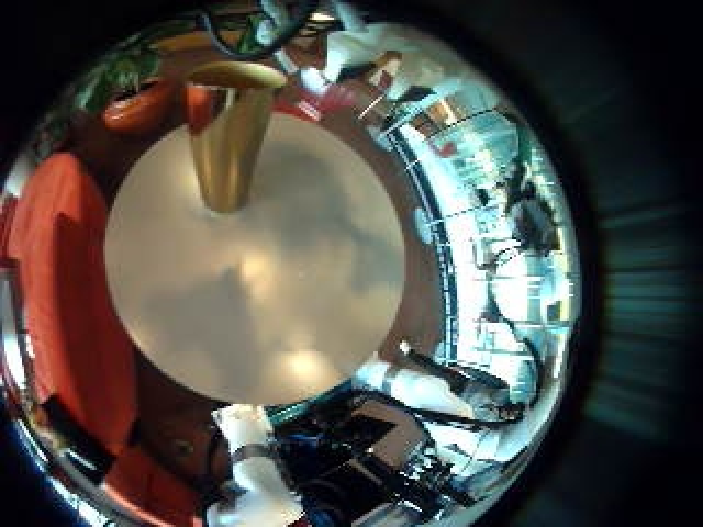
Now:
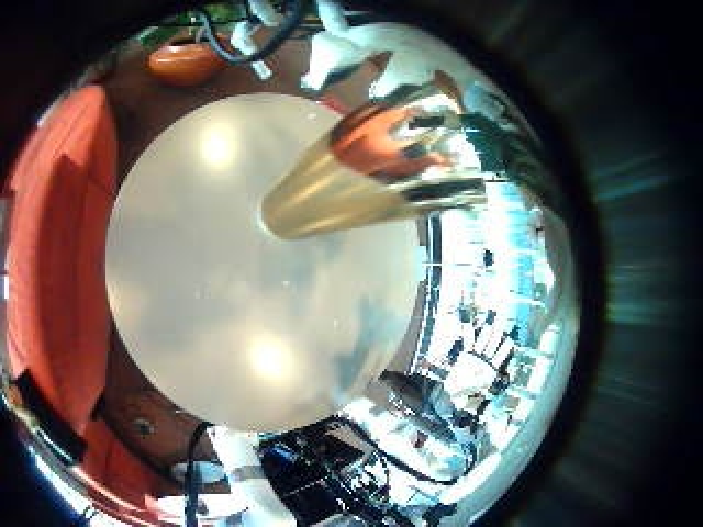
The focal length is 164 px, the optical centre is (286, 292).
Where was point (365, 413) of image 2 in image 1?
[384, 377]
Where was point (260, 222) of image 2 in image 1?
[207, 209]
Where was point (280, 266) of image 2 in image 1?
[231, 236]
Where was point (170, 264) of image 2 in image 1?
[149, 255]
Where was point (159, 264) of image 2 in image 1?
[141, 257]
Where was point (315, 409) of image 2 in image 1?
[316, 375]
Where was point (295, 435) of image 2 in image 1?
[312, 415]
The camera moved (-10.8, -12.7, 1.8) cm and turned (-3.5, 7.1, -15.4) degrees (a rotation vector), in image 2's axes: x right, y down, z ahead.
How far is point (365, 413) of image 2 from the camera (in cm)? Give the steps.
Match in image 1: (384, 377)
Lens distortion: too large to triangulate
Depth ~ 44.7 cm
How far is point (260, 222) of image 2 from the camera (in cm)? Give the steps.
Match in image 1: (207, 209)
Lens distortion: too large to triangulate
Depth ~ 26.6 cm
